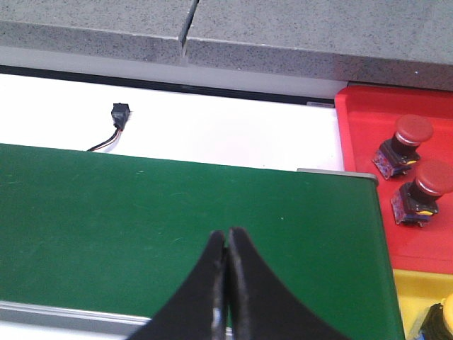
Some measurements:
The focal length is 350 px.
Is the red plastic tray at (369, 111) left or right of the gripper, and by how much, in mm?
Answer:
My estimate is 193 mm right.
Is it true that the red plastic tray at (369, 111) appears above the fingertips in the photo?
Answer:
Yes.
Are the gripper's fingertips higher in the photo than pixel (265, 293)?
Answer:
Yes.
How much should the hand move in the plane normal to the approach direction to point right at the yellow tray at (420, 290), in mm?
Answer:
Go 180 mm right and 157 mm down.
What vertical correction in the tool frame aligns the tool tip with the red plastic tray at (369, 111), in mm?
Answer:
Shift 33 mm down.
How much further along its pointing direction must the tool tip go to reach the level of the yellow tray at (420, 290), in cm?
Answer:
Close to 17.0 cm.
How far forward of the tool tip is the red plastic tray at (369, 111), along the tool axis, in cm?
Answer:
Roughly 37.8 cm ahead of the tips.
